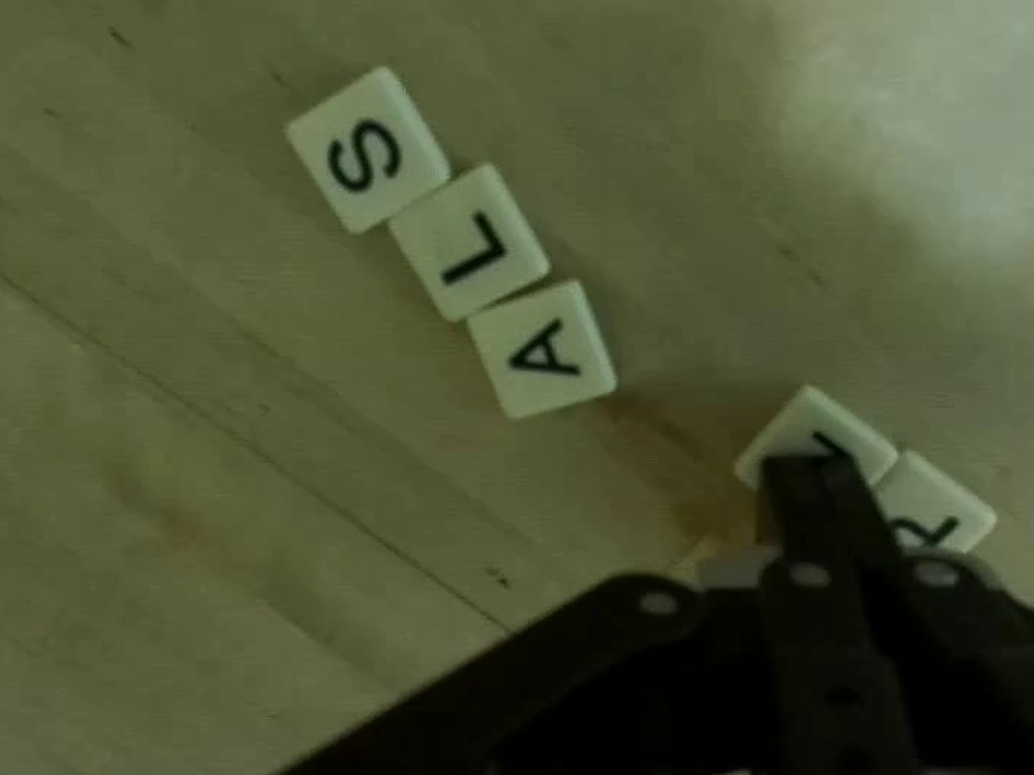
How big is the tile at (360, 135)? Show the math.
True span: about 1.9 cm
Edges: (334, 94), (405, 207)
Apparent span = sqrt((405 - 334)^2 + (207 - 94)^2) = 133 px
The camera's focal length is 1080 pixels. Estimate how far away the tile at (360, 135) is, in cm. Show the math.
Distance from the camera = focal length * true span / apparent span = 1080 * 1.9 / 133 = 15.4 cm
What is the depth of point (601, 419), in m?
0.177
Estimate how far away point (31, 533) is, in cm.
20.6
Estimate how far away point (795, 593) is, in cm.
12.3
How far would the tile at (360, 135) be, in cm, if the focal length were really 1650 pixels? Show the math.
Distance from the camera = focal length * true span / apparent span = 1650 * 1.9 / 133 = 23.6 cm
